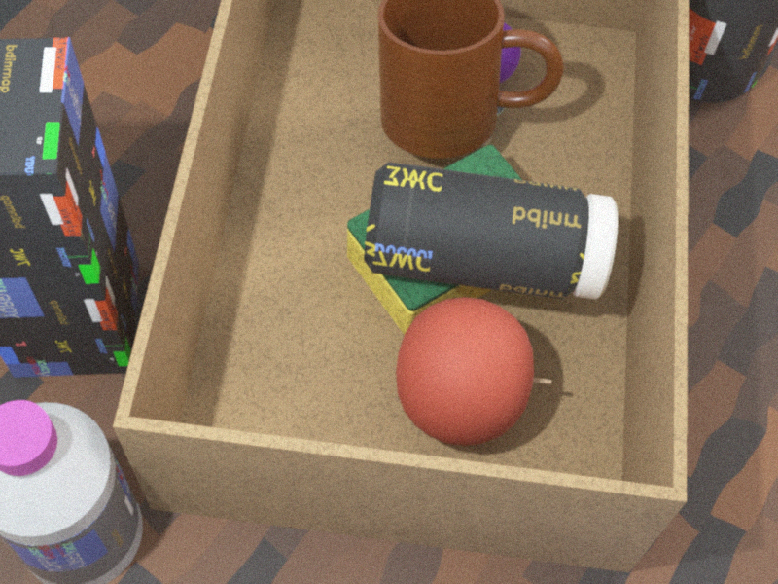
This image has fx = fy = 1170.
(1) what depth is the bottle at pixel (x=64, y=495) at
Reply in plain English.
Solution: The depth at the bottle at pixel (x=64, y=495) is 524 millimeters.
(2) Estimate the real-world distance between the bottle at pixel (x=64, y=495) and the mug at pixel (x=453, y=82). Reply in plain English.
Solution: The distance from the bottle at pixel (x=64, y=495) to the mug at pixel (x=453, y=82) is 309 millimeters.
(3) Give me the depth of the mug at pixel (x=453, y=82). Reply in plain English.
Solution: The depth of the mug at pixel (x=453, y=82) is 661 millimeters.
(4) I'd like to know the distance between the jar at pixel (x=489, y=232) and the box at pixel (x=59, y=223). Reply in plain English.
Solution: Measured point to point, the jar at pixel (x=489, y=232) and the box at pixel (x=59, y=223) are 218 millimeters apart.
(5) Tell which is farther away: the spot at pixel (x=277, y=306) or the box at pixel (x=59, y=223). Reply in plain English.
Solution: Ranking the spot at pixel (x=277, y=306) and the box at pixel (x=59, y=223) by depth, the farther comes out as the spot at pixel (x=277, y=306).
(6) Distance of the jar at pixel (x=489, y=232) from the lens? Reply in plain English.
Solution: Judging by eye, the jar at pixel (x=489, y=232) is 613 millimeters from the camera.
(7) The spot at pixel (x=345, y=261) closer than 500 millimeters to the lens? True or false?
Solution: false
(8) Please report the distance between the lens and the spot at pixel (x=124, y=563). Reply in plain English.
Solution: The spot at pixel (x=124, y=563) has a depth from the camera of 616 millimeters.
